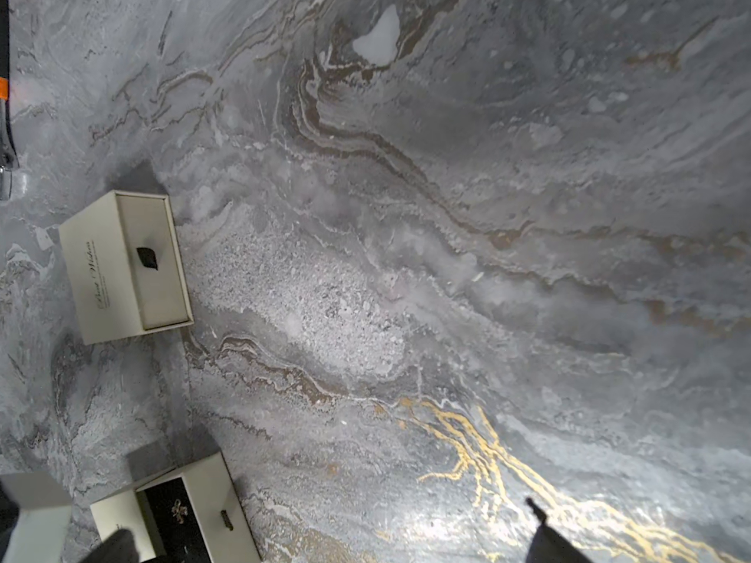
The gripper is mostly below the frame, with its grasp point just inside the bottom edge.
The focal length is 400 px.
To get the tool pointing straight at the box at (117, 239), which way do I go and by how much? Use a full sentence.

To aim the arm at the box at (117, 239), jog it 13.0 cm to the left and 2.7 cm up.

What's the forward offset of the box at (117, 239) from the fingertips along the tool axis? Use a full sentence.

Along the tool axis, the box at (117, 239) sits beyond the tool tip by 16.4 cm.

